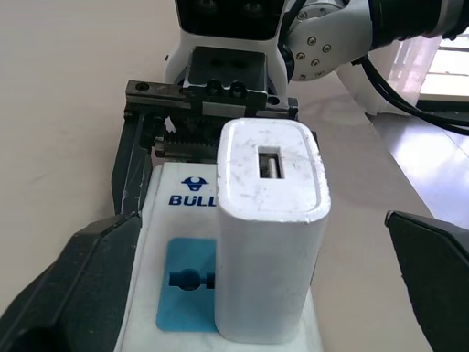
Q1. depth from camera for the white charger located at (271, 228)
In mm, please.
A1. 83

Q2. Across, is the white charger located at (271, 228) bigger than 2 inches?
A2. No

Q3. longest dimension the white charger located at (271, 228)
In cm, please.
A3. 6.7

